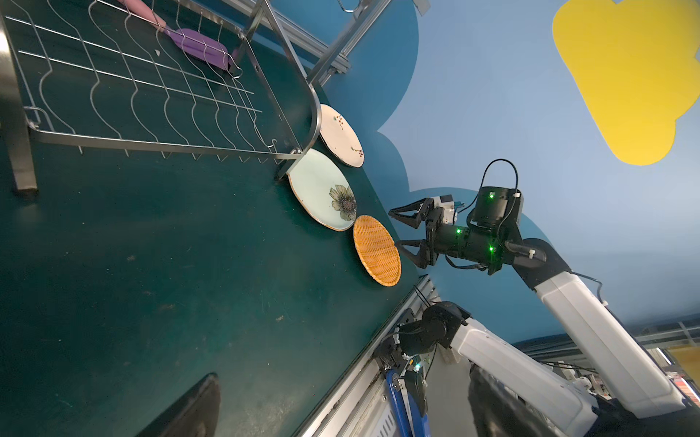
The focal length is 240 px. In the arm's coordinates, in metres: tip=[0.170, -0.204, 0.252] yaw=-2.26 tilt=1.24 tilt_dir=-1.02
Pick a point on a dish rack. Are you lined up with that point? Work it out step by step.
Dish rack: pixel (100, 85)
Where the gripper would land if lowered vertically: (165, 417)
Offset right in the picture: about -0.193 m
Offset up in the picture: about 0.311 m
Picture right, in the arm's axes = (cos(yaw), sin(yaw)) = (cos(-2.26), sin(-2.26)) = (-0.636, -0.772)
Picture up, in the arm's axes = (-sin(yaw), cos(yaw)) = (0.772, -0.636)
Move = offset right * picture right + offset up * picture up = -0.193 * (-0.636, -0.772) + 0.311 * (0.772, -0.636) = (0.363, -0.049) m
New position = tip + move = (0.170, -0.204) + (0.363, -0.049) = (0.533, -0.253) m
Length of the move = sqrt(0.363^2 + (-0.049)^2) = 0.366 m
Lined up (within 0.02 m)? 0.366 >= 0.02, so no
